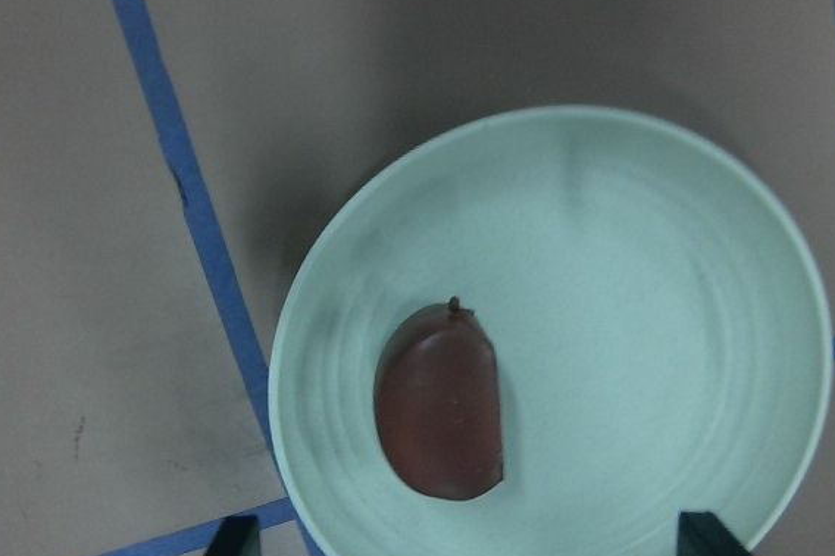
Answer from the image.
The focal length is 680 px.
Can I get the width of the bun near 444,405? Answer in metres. Roughly 0.041 m.
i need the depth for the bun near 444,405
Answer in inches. Approximately 8.4 in.
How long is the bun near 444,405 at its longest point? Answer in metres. It measures roughly 0.064 m.
